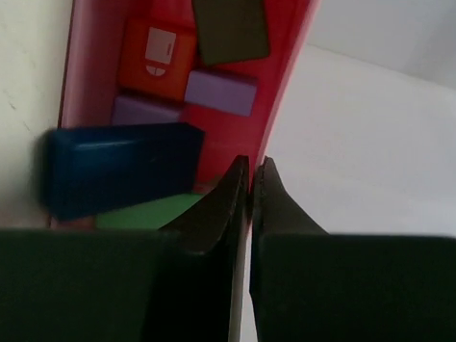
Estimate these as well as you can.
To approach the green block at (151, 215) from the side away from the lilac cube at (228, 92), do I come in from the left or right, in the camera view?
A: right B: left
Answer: B: left
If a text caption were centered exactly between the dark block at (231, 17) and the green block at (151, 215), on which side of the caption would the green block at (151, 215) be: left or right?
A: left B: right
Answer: A: left
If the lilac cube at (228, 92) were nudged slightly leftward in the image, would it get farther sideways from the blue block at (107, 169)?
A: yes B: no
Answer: B: no
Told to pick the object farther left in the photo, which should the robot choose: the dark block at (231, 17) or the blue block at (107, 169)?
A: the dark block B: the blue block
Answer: B: the blue block
